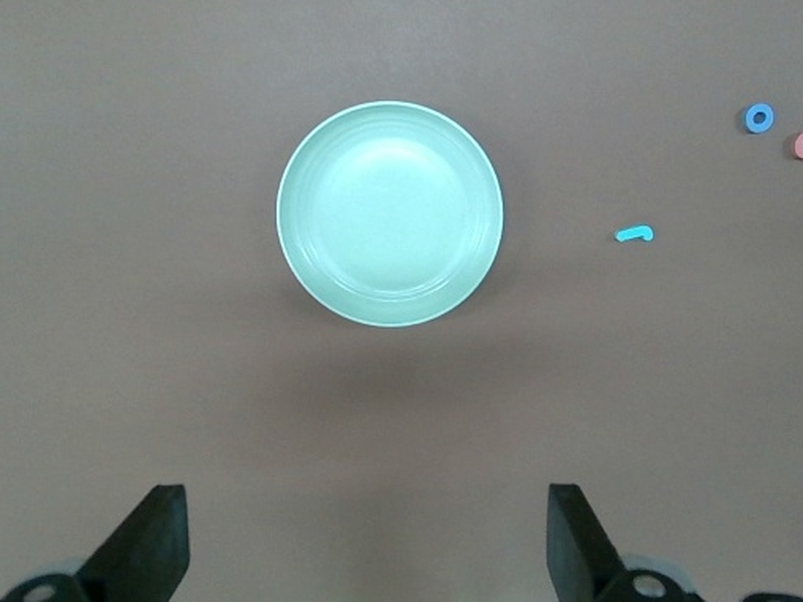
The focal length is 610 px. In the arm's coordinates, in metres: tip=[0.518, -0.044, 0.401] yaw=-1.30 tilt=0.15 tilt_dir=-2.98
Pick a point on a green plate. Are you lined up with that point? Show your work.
Green plate: at (391, 217)
Spot straight below the gripper: (403, 232)
Error right in the picture ~ -0.010 m
Error up in the picture ~ 0.014 m
Picture right, in the arm's axes = (cos(yaw), sin(yaw)) = (cos(-1.30), sin(-1.30)) = (0.267, -0.964)
Picture up, in the arm's axes = (-sin(yaw), cos(yaw)) = (0.964, 0.267)
Move = error right * picture right + error up * picture up = -0.010 * (0.267, -0.964) + 0.014 * (0.964, 0.267) = (0.011, 0.013) m
Target = tip + move = (0.518, -0.044) + (0.011, 0.013) = (0.529, -0.031) m
Distance to move = sqrt(0.011**2 + 0.013**2) = 0.017 m
Lined up (within 0.02 m)? 0.017 < 0.02, so yes
